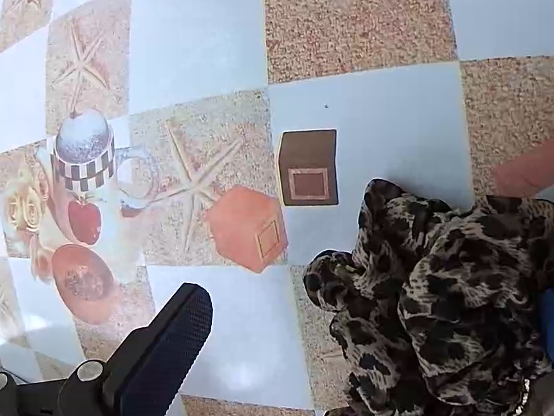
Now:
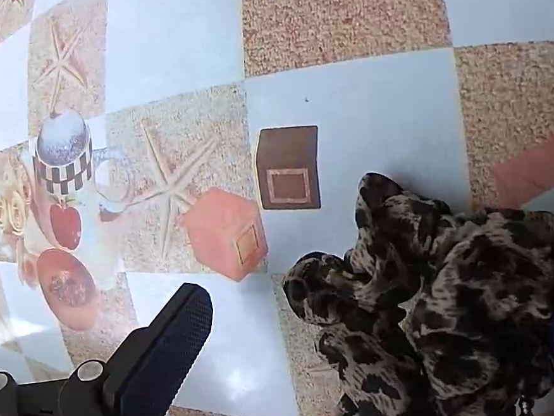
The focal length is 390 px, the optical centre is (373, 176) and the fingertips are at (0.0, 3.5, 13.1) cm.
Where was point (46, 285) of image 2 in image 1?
[61, 280]
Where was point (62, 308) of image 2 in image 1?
[77, 302]
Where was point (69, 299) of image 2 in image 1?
[86, 293]
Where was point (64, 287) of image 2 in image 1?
[81, 281]
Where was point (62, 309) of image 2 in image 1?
[78, 303]
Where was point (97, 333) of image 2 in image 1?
[113, 326]
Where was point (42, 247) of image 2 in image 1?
[58, 242]
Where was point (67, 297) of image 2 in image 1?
[83, 291]
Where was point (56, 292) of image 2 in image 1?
[72, 287]
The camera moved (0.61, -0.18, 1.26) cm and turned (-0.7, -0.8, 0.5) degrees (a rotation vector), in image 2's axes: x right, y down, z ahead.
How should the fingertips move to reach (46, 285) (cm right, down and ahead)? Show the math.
In image 1: (61, 280)
Lens distortion: too large to triangulate
Estimated depth: about 13.9 cm
Right of the camera: about -16.5 cm
Down from the camera: about 5.5 cm
Offset = (right, down, depth) - fingertips = (-16.5, 5.5, 13.9) - (0.0, 3.5, 13.1) = (-16.5, 2.0, 0.8) cm
Between the fingers? no
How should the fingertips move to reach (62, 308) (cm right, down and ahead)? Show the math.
In image 1: (77, 302)
Lens distortion: too large to triangulate
Estimated depth: about 13.9 cm
Right of the camera: about -15.5 cm
Down from the camera: about 6.6 cm
Offset = (right, down, depth) - fingertips = (-15.5, 6.6, 13.9) - (0.0, 3.5, 13.1) = (-15.5, 3.1, 0.8) cm
Between the fingers? no
